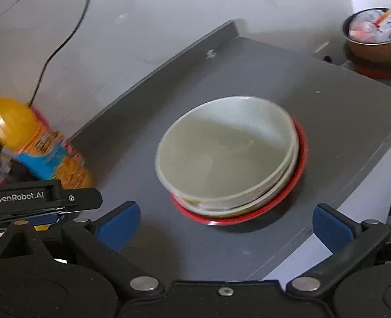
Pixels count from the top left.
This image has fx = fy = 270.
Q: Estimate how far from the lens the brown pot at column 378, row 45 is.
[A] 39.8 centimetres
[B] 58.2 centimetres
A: B
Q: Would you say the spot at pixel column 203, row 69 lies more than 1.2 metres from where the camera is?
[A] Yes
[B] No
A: B
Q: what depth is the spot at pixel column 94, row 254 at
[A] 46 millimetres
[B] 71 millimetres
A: B
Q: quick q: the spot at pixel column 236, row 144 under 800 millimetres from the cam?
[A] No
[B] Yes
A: B
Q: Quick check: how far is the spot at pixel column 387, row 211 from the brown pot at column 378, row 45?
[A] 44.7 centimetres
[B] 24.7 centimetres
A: A
